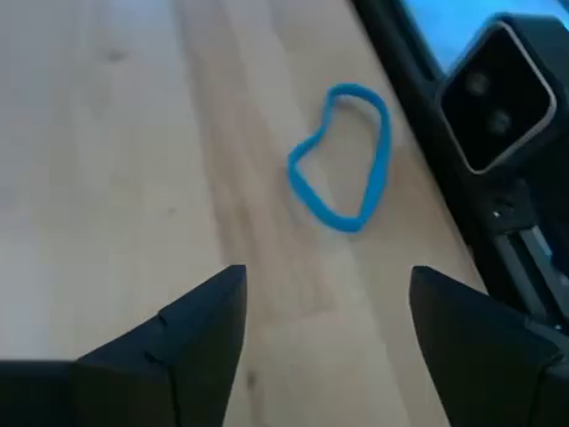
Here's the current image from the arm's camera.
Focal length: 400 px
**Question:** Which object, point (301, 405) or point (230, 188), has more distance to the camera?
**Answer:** point (230, 188)

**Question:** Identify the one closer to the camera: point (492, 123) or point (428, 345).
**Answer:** point (428, 345)

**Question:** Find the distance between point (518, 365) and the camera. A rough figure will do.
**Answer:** approx. 6 centimeters

